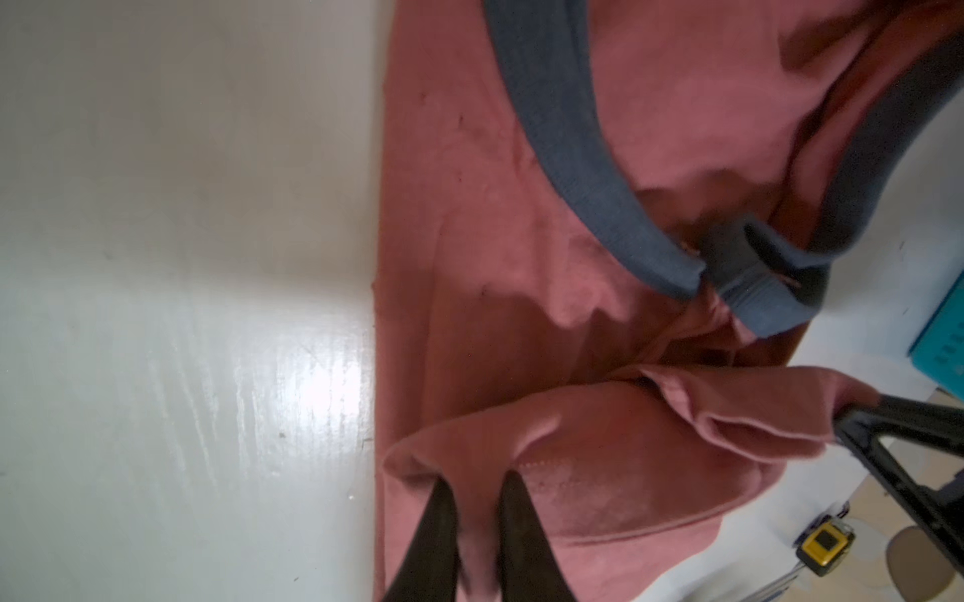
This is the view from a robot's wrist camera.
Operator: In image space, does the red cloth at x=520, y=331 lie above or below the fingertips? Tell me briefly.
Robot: In the image, the red cloth at x=520, y=331 is above the fingertips.
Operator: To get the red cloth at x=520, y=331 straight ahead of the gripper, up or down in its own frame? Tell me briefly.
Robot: You'd move up.
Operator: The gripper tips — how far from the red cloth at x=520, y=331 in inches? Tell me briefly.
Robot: The red cloth lies roughly 2.1 in from the fingertips.
